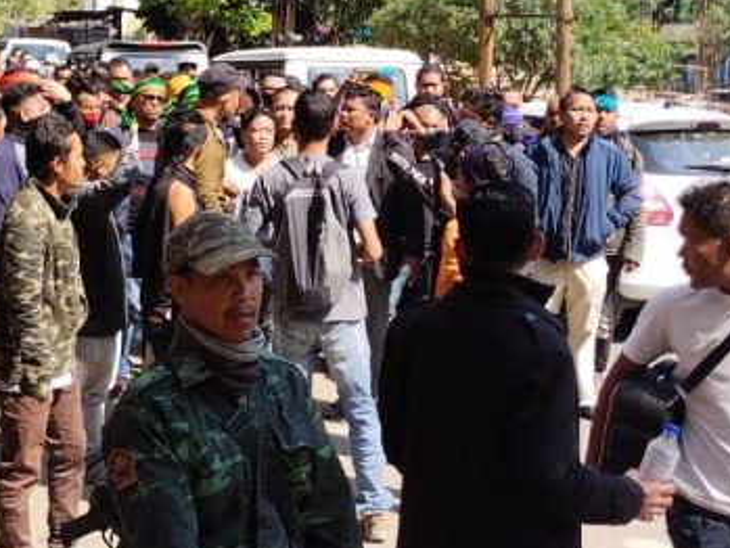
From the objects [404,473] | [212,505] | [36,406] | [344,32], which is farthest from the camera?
[344,32]

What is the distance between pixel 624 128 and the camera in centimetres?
1120

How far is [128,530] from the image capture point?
9.55 feet

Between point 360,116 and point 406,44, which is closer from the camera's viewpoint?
point 360,116

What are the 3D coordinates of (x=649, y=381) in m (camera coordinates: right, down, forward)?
(0.73, 0.28, 4.40)

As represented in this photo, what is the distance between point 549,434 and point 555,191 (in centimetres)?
501

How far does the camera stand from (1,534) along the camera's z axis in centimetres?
592

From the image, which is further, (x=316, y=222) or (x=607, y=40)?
(x=607, y=40)

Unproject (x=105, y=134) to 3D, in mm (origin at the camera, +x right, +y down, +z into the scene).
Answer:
(-1047, -563, 6543)

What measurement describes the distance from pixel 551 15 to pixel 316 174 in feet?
68.4

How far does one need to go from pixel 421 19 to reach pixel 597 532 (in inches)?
1065

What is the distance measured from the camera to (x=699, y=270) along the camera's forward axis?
170 inches

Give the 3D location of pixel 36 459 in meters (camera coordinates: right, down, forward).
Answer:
(-1.20, 0.68, 5.91)

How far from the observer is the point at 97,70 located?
12714mm

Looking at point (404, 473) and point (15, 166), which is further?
point (15, 166)

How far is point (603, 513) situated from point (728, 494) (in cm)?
85

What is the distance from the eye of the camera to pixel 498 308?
359 centimetres

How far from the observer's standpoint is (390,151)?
8634mm

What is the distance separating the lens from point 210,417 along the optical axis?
2.98 m

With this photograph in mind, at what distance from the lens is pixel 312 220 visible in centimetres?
668

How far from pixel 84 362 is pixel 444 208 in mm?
2432

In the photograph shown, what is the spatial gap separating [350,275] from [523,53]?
24.8 m

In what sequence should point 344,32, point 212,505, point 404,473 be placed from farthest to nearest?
point 344,32, point 404,473, point 212,505
